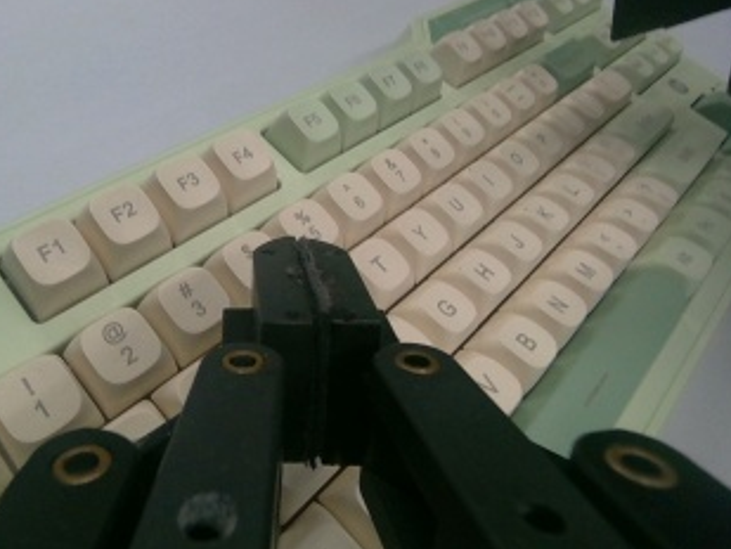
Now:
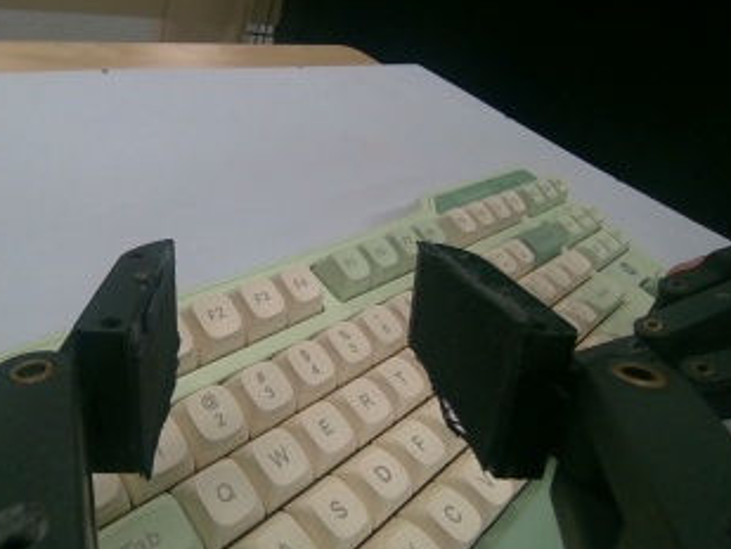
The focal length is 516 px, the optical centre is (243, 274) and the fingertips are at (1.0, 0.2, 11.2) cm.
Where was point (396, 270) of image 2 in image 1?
[375, 124]
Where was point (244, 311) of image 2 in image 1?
[163, 203]
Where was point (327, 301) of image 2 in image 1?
[284, 174]
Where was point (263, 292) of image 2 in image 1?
[190, 174]
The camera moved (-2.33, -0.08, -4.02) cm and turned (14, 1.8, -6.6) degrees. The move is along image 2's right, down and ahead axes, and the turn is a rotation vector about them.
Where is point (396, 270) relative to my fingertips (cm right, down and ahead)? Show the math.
Same point in image 1: (375, 124)
Lens distortion: small
With the camera's turn undone = (375, 124) rotated by (-14, -1.8, 6.6) degrees = (362, 269)
Parallax in x = 362 - 396 = -34 px
Pixels from centre = 362 - 243 = 119 px
Depth = (focal length * move right - pixels from centre * move ahead) / parallax = (516 * (-2.33) - 119 * (-4.02)) / (-34) = (-1202.28 - (-478.38)) / (-34) = -723.9 / (-34) = 21.3 cm
Right of the camera = (x - centre x) * depth / focal length = (396 - 243) * 21.3 / 516 = 6.3 cm
Down from the camera = (y - centre y) * depth / focal length = (270 - 274) * 21.3 / 516 = -0.2 cm
Offset = (right, down, depth) - fingertips = (6.3, -0.2, 21.3) - (1.0, 0.2, 11.2) = (5.3, -0.4, 10.1) cm
Between the fingers? no
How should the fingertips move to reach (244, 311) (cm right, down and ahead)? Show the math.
Same point in image 1: (163, 203)
Lens distortion: small
With the camera's turn undone = (163, 203) rotated by (-14, -1.8, 6.6) degrees = (148, 320)
Parallax in x = 148 - 244 = -96 px
Pixels from centre = 148 - 243 = -95 px
Depth = (focal length * move right - pixels from centre * move ahead) / parallax = (516 * (-2.33) - (-95) * (-4.02)) / (-96) = (-1202.28 - 381.9) / (-96) = -1584.18 / (-96) = 16.5 cm
Right of the camera = (x - centre x) * depth / focal length = (244 - 243) * 16.5 / 516 = 0.0 cm
Down from the camera = (y - centre y) * depth / focal length = (311 - 274) * 16.5 / 516 = 1.2 cm
Offset = (right, down, depth) - fingertips = (0.0, 1.2, 16.5) - (1.0, 0.2, 11.2) = (-1.0, 1.0, 5.3) cm
Between the fingers? no
